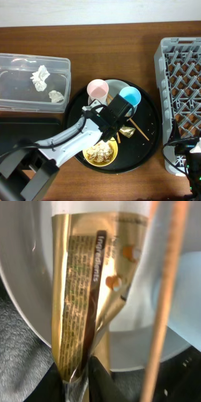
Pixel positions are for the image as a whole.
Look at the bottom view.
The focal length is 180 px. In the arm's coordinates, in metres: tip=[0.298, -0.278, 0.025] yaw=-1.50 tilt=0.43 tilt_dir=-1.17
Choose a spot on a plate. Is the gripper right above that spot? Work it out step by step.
Plate: pixel (23, 284)
Spot straight below the gripper: (59, 339)
Gap right in the image ≈ -0.021 m
Gap up in the image ≈ 0.041 m
Image right, in the arm's axes = (cos(yaw), sin(yaw)) = (cos(-1.50), sin(-1.50)) = (0.071, -0.997)
Image up, in the arm's axes = (-sin(yaw), cos(yaw)) = (0.997, 0.071)
Move = gap right × image right + gap up × image up = -0.021 × (0.071, -0.997) + 0.041 × (0.997, 0.071) = (0.039, 0.024) m
Target = tip + move = (0.298, -0.278) + (0.039, 0.024) = (0.337, -0.254) m
Distance to move = √(0.039² + 0.024²) = 0.046 m
Lined up (within 0.02 m)? 0.046 ≥ 0.02, so no
